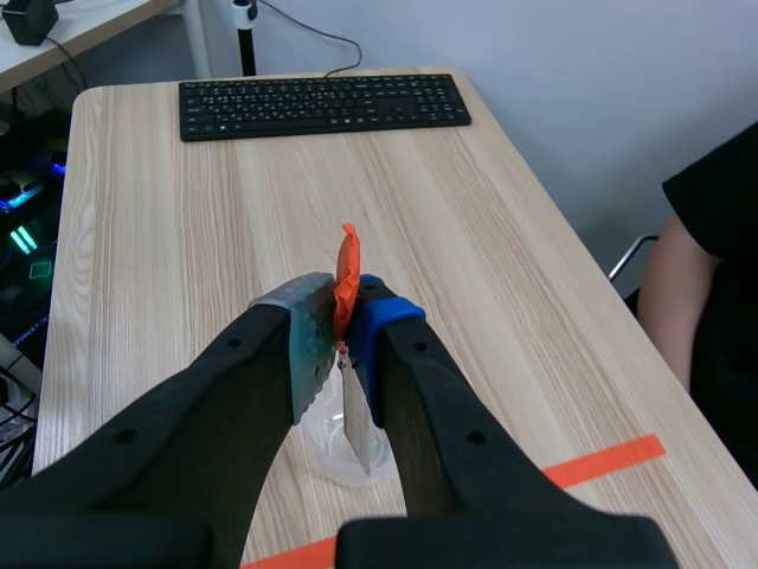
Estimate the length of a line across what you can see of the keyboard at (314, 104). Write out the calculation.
Actual size ≈ 41.6 cm
Opposite edges: (180, 112), (460, 96)
Size in the image = √((460 − 180)² + (112 − 96)²) = 280 px
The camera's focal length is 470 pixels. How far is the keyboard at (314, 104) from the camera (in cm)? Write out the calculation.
Distance from the camera = focal length × actual size / size in the image = 470 × 41.6 / 280 = 69.8 cm
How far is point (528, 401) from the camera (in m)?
0.458
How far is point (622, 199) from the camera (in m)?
0.864
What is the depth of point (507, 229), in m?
0.594
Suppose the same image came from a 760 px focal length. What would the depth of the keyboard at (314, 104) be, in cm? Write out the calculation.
Distance from the camera = focal length × actual size / size in the image = 760 × 41.6 / 280 = 112.9 cm
